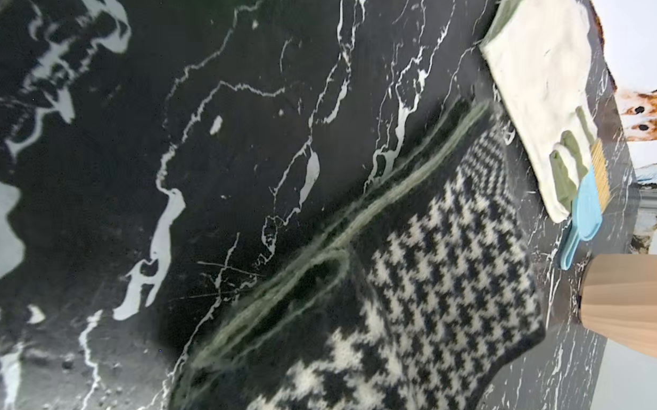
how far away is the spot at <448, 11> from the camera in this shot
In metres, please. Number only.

0.252

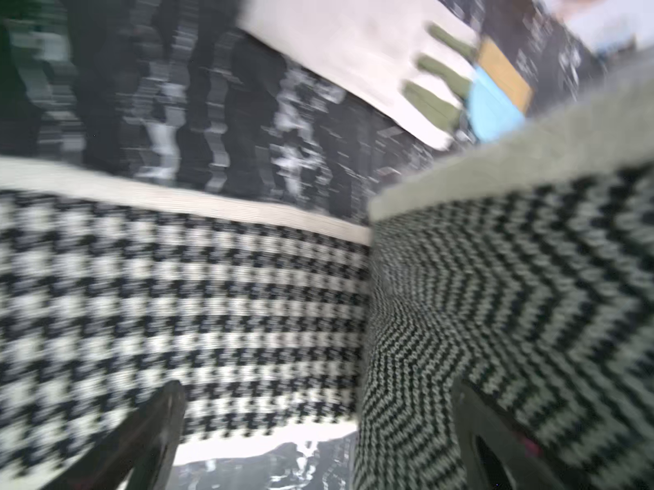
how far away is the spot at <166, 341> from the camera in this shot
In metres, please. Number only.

0.206

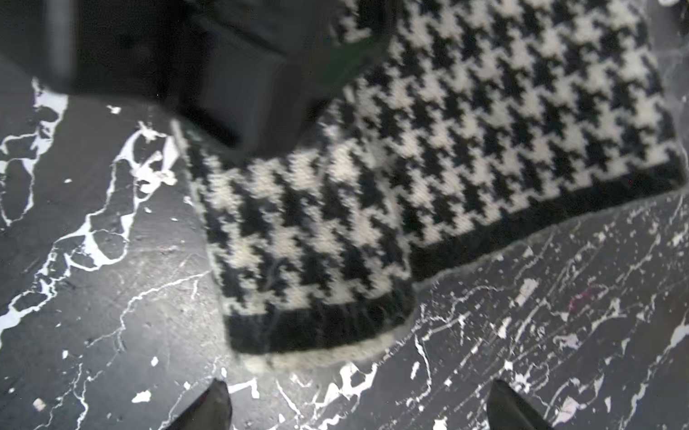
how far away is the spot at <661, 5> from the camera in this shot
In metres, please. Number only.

0.206

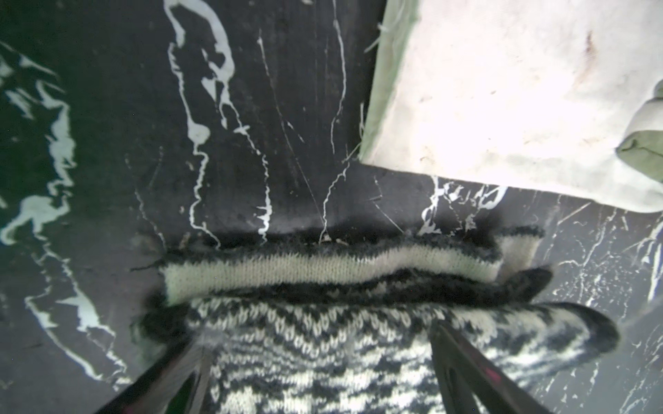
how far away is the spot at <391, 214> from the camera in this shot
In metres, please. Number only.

0.112

